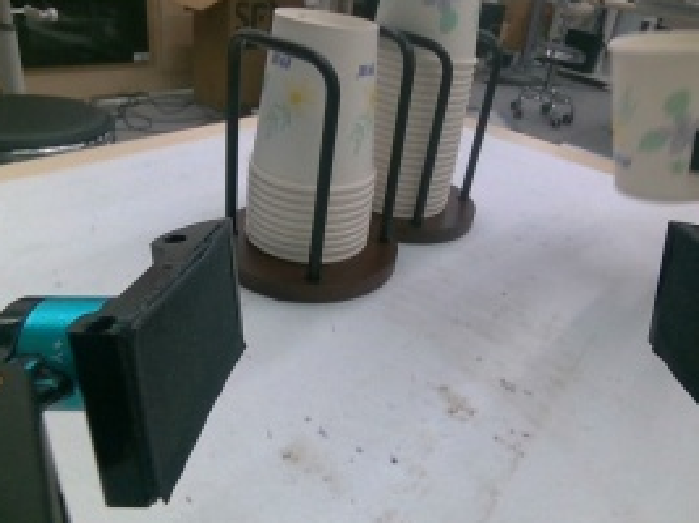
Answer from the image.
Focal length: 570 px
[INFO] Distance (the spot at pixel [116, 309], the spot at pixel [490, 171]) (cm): 49.2
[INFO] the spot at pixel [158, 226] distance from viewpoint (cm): 36.5
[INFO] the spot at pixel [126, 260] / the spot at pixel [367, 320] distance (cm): 14.0
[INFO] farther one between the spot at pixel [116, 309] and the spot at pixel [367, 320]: spot at pixel [367, 320]
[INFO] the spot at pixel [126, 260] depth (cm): 32.7
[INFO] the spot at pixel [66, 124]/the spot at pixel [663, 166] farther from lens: spot at pixel [66, 124]
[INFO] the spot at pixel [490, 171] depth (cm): 52.8
